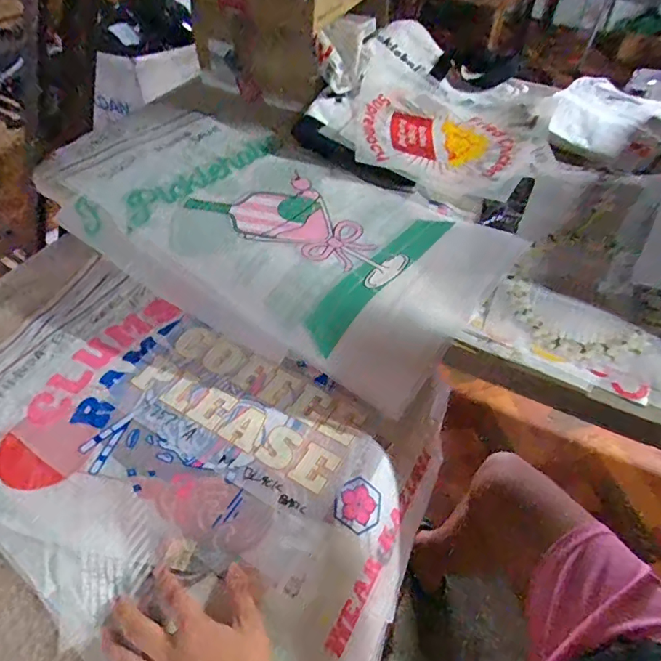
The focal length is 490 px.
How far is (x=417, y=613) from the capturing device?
1.002m

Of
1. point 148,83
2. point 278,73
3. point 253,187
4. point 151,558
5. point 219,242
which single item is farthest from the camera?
point 148,83

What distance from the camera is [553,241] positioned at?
0.625 m

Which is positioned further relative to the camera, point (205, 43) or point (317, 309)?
point (205, 43)

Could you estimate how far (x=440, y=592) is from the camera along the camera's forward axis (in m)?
1.013

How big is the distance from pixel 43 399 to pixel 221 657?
15.30 inches

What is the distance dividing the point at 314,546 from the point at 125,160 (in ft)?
2.065

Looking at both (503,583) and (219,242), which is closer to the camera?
(219,242)

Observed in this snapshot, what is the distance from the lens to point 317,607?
0.464 meters

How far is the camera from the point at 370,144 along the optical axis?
777 millimetres

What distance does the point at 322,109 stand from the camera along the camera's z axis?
0.819m

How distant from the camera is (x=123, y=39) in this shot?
6.963 ft

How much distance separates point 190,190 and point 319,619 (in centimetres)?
57.6

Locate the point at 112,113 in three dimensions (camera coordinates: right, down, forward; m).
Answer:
(-0.933, -0.930, 2.187)

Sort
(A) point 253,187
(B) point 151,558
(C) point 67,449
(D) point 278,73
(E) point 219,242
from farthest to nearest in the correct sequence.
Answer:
(D) point 278,73
(A) point 253,187
(E) point 219,242
(C) point 67,449
(B) point 151,558

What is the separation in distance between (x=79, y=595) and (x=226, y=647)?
6.42 inches

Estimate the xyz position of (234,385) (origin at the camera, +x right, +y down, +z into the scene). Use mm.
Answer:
(-120, 69, 621)

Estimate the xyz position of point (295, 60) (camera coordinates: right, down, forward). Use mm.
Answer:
(-56, -449, 832)

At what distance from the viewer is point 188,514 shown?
516 millimetres

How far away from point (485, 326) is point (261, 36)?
0.631 meters

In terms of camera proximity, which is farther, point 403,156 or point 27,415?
point 403,156

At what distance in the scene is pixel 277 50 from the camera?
2.749 feet

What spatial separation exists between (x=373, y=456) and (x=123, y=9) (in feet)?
7.242
